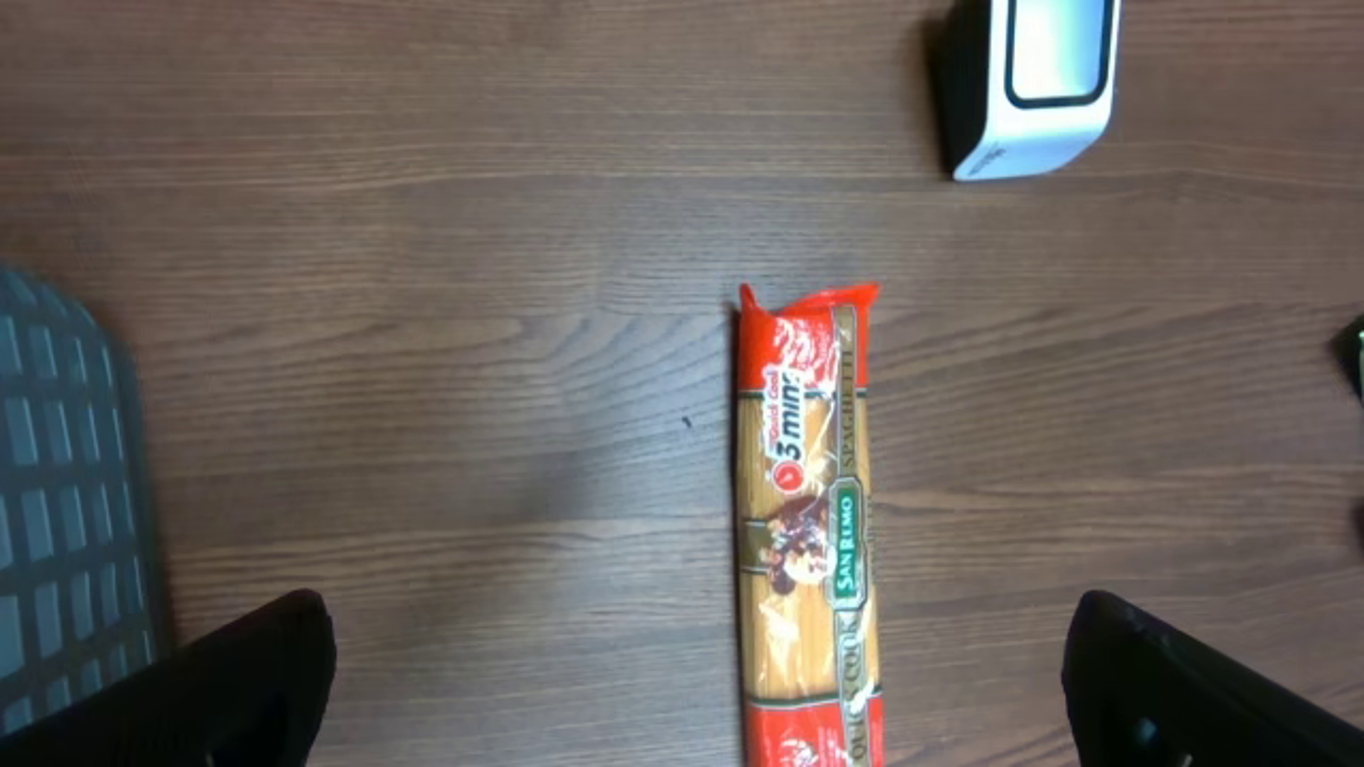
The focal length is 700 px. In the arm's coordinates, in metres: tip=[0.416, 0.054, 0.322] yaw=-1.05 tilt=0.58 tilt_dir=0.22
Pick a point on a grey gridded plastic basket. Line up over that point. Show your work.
Grey gridded plastic basket: pixel (82, 595)
Going straight down, the gripper lands at: (577, 492)
Error right in the image ≈ -0.206 m
Error up in the image ≈ -0.038 m
Image right, in the arm's axes = (cos(yaw), sin(yaw)) = (cos(-1.05), sin(-1.05)) = (0.498, -0.867)
Image up, in the arm's axes = (-sin(yaw), cos(yaw)) = (0.867, 0.498)
Move = error right × image right + error up × image up = -0.206 × (0.498, -0.867) + (-0.038) × (0.867, 0.498) = (-0.136, 0.160) m
New position = tip + move = (0.416, 0.054) + (-0.136, 0.160) = (0.280, 0.214) m
Distance to move = √((-0.136)² + 0.160²) = 0.210 m
Already lined up (within 0.02 m)? 0.210 ≥ 0.02, so no
